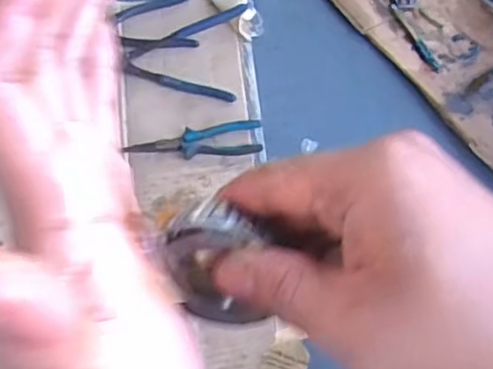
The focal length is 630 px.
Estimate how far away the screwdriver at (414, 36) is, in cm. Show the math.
Opposite edges: (389, 5), (439, 71)
Real span parallel to the image plane ~ 12.4 cm
Apparent span = sqrt((439 - 389)**2 + (71 - 5)**2) = 83 px
Distance = focal length * real span / apparent span = 630 * 12.4 / 83 = 94.1 cm
